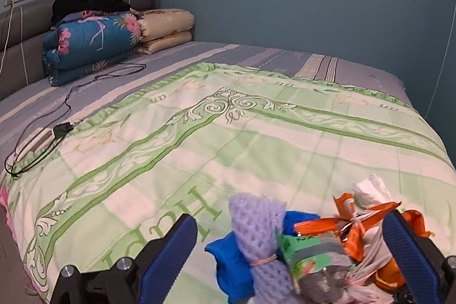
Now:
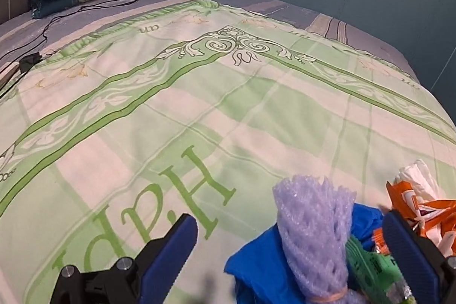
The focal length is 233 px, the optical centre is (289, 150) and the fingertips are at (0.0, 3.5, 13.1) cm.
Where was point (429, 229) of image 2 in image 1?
[369, 227]
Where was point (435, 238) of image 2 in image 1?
[371, 234]
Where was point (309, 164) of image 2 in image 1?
[278, 190]
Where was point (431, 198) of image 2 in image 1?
[379, 203]
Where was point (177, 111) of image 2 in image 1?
[184, 164]
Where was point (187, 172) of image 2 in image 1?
[191, 203]
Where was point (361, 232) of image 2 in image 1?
[291, 227]
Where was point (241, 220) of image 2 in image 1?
[223, 228]
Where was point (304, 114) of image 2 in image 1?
[278, 154]
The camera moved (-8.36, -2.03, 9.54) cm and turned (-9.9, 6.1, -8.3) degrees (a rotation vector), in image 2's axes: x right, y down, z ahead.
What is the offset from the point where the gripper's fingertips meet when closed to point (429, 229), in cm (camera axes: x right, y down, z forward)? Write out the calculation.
In image 1: (369, 227)
Lens distortion: too large to triangulate
Depth ≈ 19.6 cm
Right of the camera ≈ 14.3 cm
Down from the camera ≈ 8.1 cm
Offset = (right, down, depth) - fingertips = (14.3, 8.1, 19.6) - (0.0, 3.5, 13.1) = (14.3, 4.6, 6.5) cm
Between the fingers? no
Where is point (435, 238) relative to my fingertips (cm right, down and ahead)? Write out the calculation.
In image 1: (371, 234)
Lens distortion: too large to triangulate
Depth ≈ 19.2 cm
Right of the camera ≈ 15.0 cm
Down from the camera ≈ 9.2 cm
Offset = (right, down, depth) - fingertips = (15.0, 9.2, 19.2) - (0.0, 3.5, 13.1) = (15.0, 5.7, 6.1) cm
Between the fingers? no
